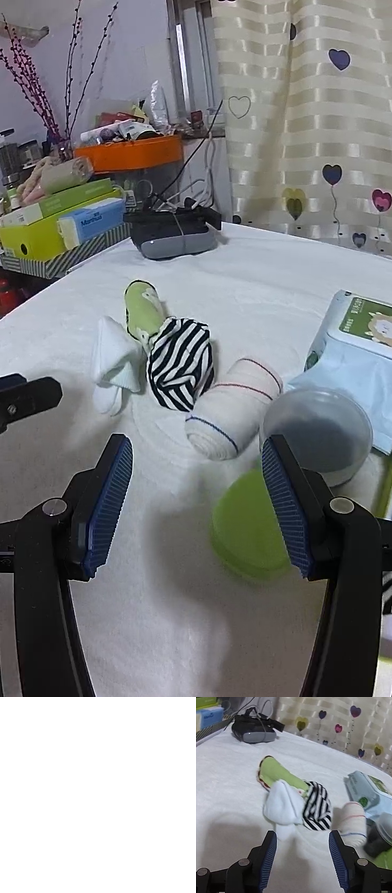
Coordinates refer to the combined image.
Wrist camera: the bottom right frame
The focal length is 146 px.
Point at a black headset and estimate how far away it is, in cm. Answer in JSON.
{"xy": [252, 729], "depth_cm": 37.8}
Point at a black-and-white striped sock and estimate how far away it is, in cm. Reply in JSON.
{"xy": [318, 807], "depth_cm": 22.7}
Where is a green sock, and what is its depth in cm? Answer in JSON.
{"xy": [276, 774], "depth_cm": 24.4}
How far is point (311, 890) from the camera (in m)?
0.155
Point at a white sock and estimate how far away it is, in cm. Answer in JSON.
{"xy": [282, 809], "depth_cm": 18.5}
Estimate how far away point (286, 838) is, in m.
0.202
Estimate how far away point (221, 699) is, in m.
0.510
